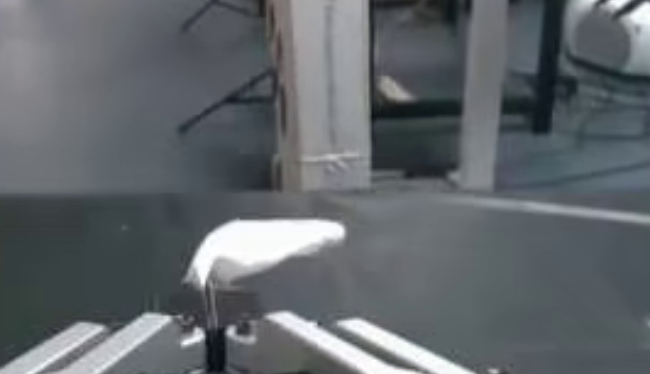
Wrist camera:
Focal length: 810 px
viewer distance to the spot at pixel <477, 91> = 1.49 m
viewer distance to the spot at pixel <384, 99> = 2.49 m
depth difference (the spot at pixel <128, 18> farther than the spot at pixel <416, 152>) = 1.15 m
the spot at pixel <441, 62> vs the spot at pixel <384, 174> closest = The spot at pixel <384, 174>
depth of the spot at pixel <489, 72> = 1.47 m
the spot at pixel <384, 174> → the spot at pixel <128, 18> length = 1.78 m
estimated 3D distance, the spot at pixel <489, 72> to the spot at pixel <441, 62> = 1.44 m
